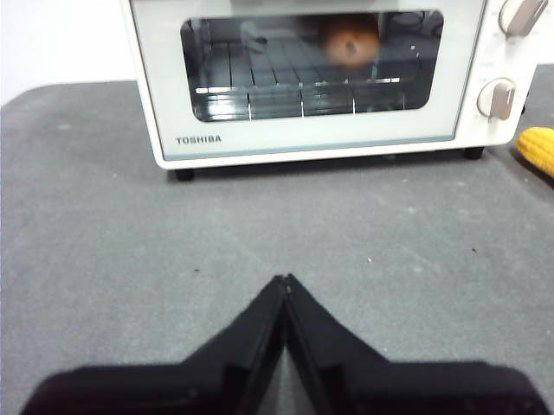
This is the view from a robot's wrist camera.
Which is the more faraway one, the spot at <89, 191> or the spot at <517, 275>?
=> The spot at <89, 191>
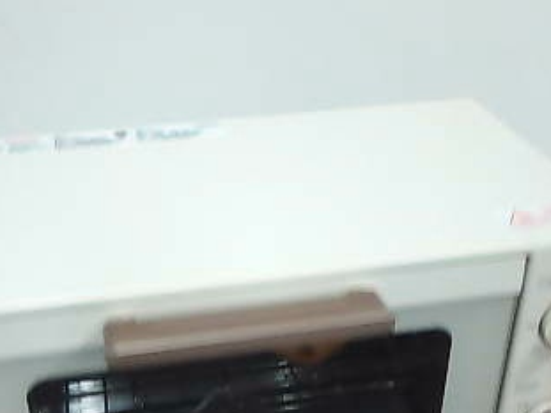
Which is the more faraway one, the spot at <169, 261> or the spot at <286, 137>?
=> The spot at <286, 137>
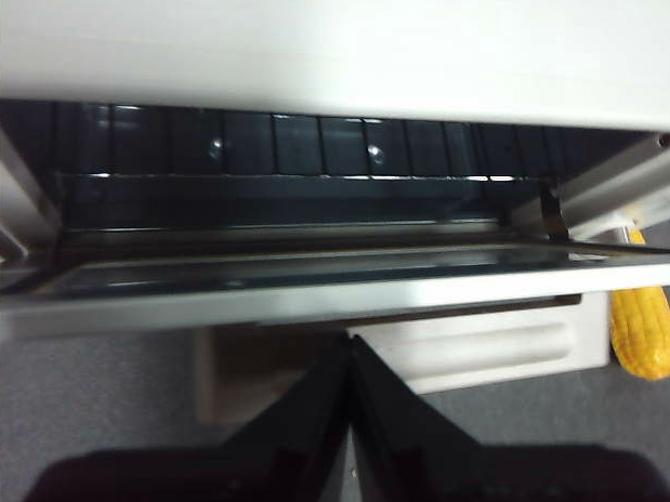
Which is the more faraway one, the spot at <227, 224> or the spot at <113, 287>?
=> The spot at <227, 224>
